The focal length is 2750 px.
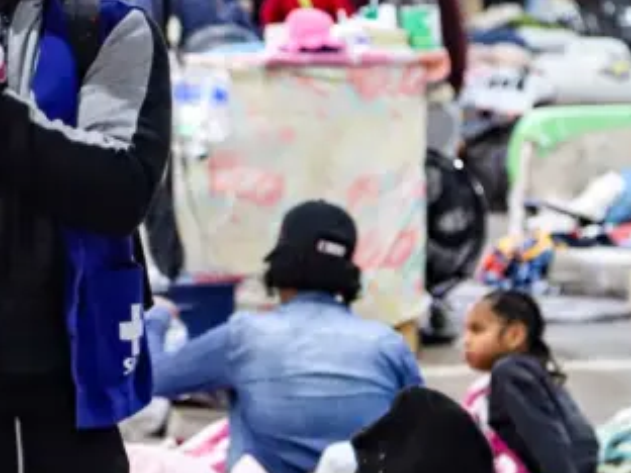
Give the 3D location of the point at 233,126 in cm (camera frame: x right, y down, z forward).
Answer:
(-29, -39, 964)

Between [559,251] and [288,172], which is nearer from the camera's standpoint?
[288,172]

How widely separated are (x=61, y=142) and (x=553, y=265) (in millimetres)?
9783

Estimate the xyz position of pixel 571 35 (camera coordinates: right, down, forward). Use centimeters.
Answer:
(197, -155, 2123)

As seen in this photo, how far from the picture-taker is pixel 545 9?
73.5ft

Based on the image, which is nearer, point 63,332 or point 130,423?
point 63,332

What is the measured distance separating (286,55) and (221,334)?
3002 mm

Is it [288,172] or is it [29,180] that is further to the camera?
[288,172]

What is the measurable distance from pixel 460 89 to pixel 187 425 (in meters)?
3.10

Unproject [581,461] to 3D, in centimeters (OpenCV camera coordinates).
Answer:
(69, 58, 712)

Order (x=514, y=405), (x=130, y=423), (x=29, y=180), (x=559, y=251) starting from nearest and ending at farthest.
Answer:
(x=29, y=180)
(x=514, y=405)
(x=130, y=423)
(x=559, y=251)

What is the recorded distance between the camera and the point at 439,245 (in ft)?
35.3

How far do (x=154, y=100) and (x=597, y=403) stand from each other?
618cm

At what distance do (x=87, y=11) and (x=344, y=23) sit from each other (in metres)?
6.60

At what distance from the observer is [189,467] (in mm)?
6423

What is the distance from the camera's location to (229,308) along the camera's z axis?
9621mm

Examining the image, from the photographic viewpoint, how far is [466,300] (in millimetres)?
12183

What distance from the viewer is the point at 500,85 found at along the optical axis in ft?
56.2

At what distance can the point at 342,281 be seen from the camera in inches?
275

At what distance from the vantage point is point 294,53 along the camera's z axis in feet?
31.8

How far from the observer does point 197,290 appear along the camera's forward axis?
9.55 meters

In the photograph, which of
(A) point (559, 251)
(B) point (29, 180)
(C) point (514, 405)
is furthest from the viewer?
(A) point (559, 251)

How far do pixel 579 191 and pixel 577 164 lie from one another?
0.16 m
